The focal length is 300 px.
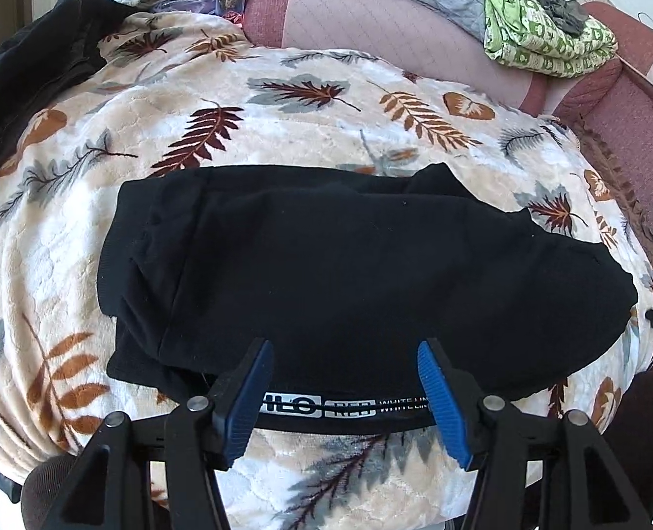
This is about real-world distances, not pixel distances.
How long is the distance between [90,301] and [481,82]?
0.807m

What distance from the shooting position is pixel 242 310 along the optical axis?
163mm

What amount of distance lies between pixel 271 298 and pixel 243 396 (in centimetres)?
9.2

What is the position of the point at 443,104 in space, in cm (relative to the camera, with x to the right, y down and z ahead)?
(19.8, -27.9, 43.9)

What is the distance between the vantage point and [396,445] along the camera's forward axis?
0.510 feet

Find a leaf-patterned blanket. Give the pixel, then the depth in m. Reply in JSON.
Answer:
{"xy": [151, 121], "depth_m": 0.254}

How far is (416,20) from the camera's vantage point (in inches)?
18.27

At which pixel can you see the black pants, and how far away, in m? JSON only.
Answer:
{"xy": [348, 278], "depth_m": 0.188}

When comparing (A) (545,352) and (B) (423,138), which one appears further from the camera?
(B) (423,138)

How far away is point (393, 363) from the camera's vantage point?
0.171 meters

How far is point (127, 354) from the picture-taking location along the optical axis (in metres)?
0.133

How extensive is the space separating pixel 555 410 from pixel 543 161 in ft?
1.428

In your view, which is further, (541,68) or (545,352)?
(541,68)

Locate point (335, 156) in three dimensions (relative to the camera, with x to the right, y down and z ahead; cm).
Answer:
(0.8, -10.9, 29.1)

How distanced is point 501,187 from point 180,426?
40.3 cm

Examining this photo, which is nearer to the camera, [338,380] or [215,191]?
[338,380]

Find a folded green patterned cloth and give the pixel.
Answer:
[544,28]

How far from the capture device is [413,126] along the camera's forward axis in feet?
1.201

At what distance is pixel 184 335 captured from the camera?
0.145m

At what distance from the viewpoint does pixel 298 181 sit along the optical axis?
223 millimetres

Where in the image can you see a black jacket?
[28,81]
